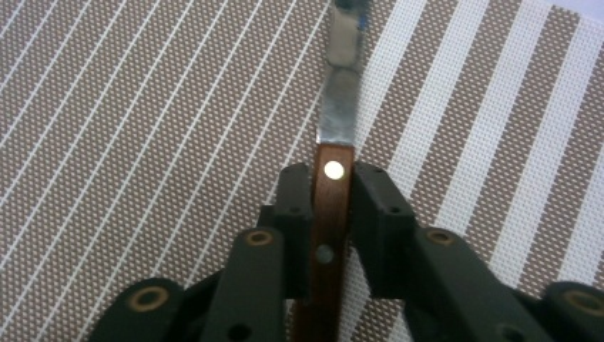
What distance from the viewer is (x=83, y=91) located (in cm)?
12.0

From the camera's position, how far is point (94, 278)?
0.108 metres

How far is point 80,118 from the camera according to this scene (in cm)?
11.8

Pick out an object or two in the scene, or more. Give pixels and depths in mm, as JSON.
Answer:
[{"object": "brown striped woven placemat", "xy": [143, 128], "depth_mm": 117}]

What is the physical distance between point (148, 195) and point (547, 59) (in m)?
0.160

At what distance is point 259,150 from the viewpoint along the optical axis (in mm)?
115

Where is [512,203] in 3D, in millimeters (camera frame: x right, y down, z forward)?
(75, 12, 110)

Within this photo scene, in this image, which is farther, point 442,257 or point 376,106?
point 376,106

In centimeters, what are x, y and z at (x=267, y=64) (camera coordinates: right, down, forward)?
(-1.3, -4.1, 12.0)

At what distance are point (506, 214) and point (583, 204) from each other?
28 mm

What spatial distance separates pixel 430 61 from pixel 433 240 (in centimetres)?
8.0

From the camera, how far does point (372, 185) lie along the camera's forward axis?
0.263 feet

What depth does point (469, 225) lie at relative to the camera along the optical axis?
0.109 meters

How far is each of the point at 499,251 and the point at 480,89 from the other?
0.060 m

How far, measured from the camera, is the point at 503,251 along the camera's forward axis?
108 mm

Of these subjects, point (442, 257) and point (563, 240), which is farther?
point (563, 240)

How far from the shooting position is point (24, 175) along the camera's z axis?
0.376 feet
